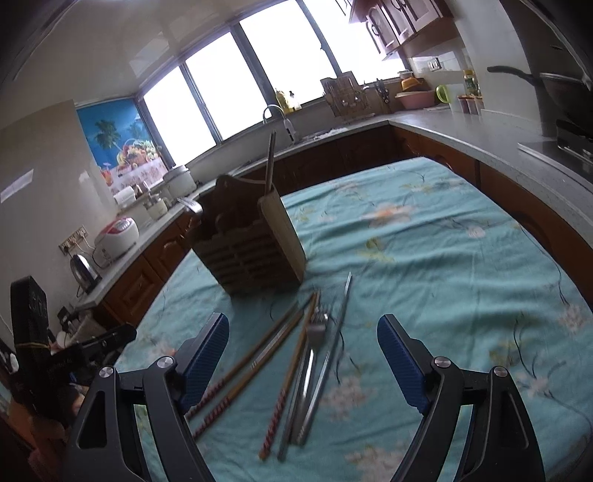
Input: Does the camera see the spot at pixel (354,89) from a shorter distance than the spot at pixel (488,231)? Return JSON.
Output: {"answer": false}
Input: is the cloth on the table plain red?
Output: no, it's a light blue-green cloth with a floral pattern.
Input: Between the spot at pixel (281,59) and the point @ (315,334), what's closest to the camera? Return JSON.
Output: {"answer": "point @ (315,334)"}
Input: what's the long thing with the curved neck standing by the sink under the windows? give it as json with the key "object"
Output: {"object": "faucet"}
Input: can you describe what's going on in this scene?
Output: a gripper is reaching over a table in a kitchen, where chopsticks and metal utensils lie on a floral cloth in front of a basket-like holder. behind it, a counter with wooden cabinets runs under a row of bright windows. another gripper or device is visible at the left edge.
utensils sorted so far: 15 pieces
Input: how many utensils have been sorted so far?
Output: 15 pieces
